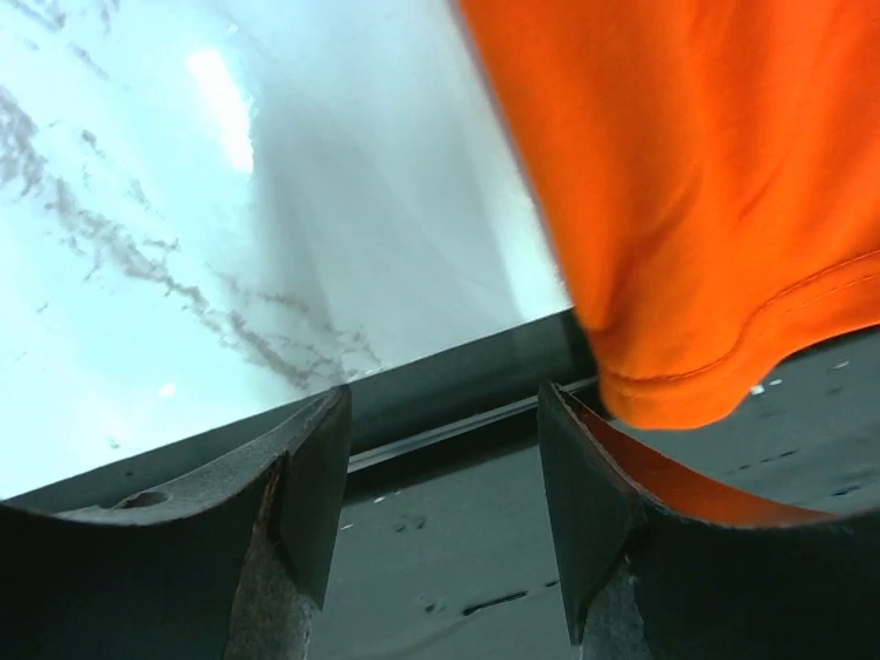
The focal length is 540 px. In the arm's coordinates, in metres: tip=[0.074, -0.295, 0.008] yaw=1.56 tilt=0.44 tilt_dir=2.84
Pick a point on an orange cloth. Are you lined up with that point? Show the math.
Orange cloth: pixel (697, 136)
Where the gripper would land: (441, 396)
Offset right in the picture ≈ 0.056 m
Offset up in the picture ≈ 0.069 m
Picture right, in the arm's axes = (cos(yaw), sin(yaw)) = (cos(1.56), sin(1.56)) = (0.011, 1.000)
Picture up, in the arm's axes = (-sin(yaw), cos(yaw)) = (-1.000, 0.011)
Move = offset right · picture right + offset up · picture up = 0.056 · (0.011, 1.000) + 0.069 · (-1.000, 0.011) = (-0.068, 0.057) m
Goal = tip + move = (0.074, -0.295) + (-0.068, 0.057) = (0.006, -0.238) m
Distance to move = √((-0.068)² + 0.057²) = 0.089 m
Lined up (within 0.02 m)? 0.089 ≥ 0.02, so no
